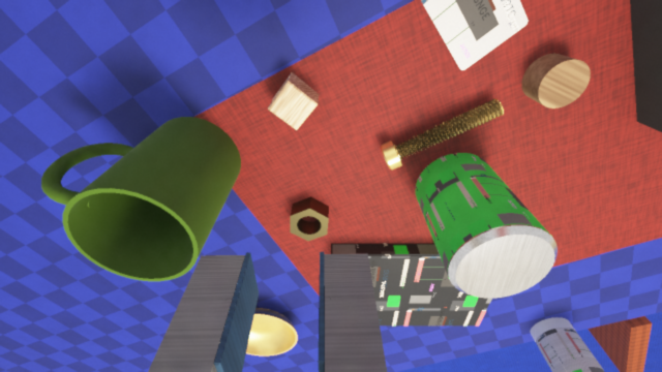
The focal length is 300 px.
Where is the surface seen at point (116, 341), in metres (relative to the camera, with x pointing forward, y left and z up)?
(0.466, 0.337, -0.244)

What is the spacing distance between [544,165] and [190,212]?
1.034 ft

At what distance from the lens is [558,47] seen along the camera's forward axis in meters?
0.23

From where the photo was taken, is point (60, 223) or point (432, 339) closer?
point (60, 223)

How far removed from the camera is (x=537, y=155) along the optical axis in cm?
28.3

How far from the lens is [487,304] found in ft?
1.25

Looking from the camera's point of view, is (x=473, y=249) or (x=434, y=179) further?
(x=434, y=179)

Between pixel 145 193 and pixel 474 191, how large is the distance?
223 millimetres

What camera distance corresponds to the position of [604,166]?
0.29 metres

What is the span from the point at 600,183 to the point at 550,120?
0.10 m

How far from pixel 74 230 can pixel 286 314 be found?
30.0 cm

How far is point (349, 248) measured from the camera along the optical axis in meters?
0.34

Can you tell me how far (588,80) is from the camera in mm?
221

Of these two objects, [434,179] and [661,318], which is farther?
[661,318]

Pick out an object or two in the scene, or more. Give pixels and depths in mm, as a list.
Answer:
- mug (160, 175): 189 mm
- cylinder (555, 80): 221 mm
- can (482, 228): 198 mm
- book (415, 285): 361 mm
- nut (308, 226): 321 mm
- bolt (442, 132): 251 mm

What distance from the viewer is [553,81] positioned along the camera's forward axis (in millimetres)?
221

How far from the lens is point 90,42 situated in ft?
0.75

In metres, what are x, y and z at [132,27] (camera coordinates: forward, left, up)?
(0.223, 0.149, 0.119)
